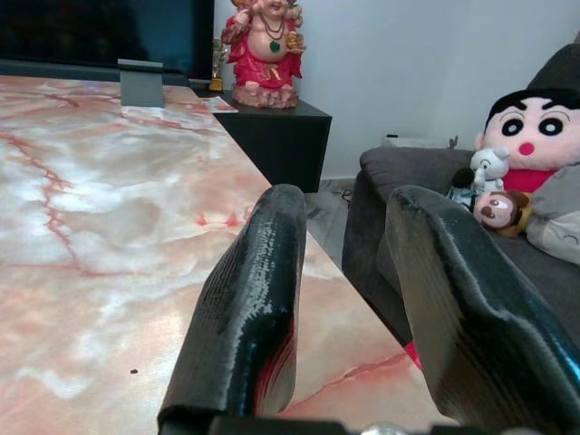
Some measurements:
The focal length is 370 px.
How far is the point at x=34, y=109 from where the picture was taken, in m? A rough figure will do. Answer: Approximately 0.51 m.
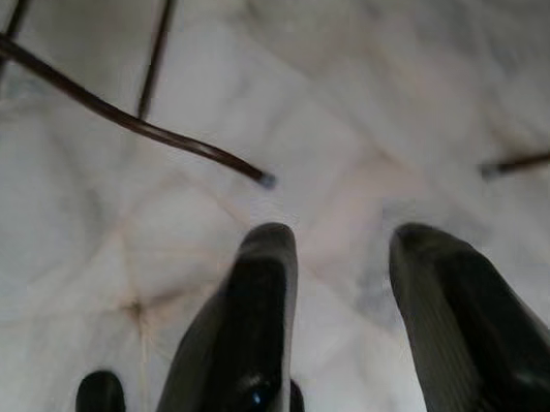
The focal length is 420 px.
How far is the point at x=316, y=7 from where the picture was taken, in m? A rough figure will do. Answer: Approximately 0.86 m.
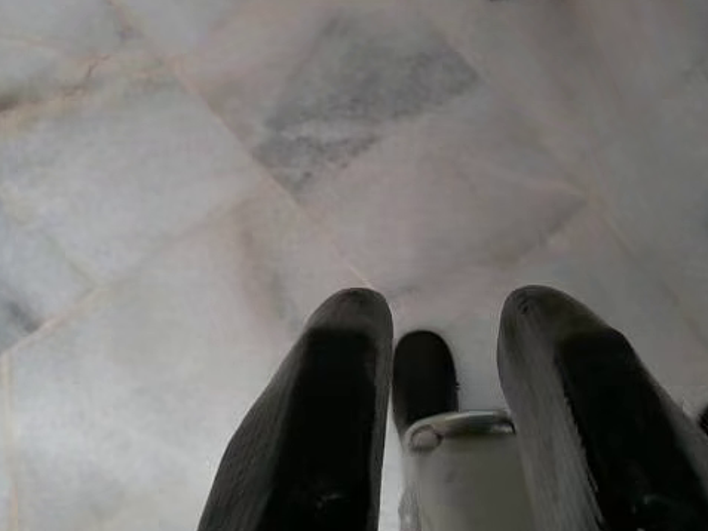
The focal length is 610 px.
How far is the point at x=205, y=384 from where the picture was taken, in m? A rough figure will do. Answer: Approximately 0.66 m.
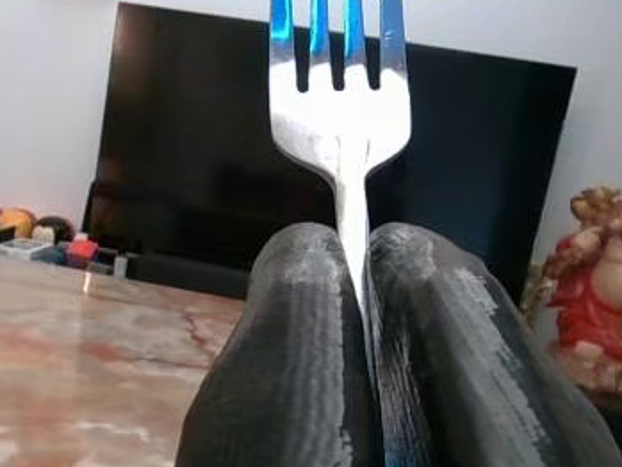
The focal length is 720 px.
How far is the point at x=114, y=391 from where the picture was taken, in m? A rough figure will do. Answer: Approximately 0.57 m.
